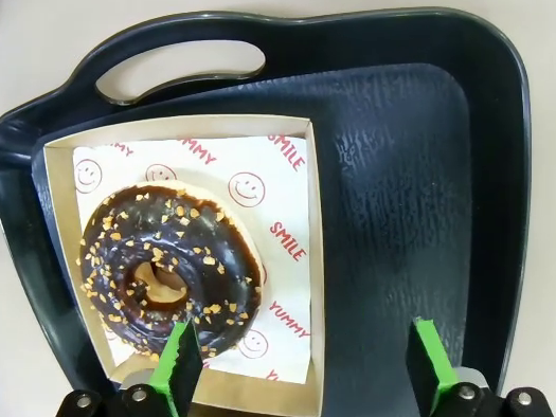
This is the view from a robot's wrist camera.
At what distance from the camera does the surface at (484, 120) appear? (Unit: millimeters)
140mm from the camera.
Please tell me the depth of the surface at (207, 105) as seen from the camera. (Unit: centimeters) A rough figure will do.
It's roughly 17cm from the lens.
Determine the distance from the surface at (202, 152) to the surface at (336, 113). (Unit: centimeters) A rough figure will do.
approx 6cm
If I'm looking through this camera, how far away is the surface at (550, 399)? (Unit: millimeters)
Looks like 183mm.
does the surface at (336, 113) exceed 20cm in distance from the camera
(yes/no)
No
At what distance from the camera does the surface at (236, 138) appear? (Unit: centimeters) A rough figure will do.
15cm, roughly.
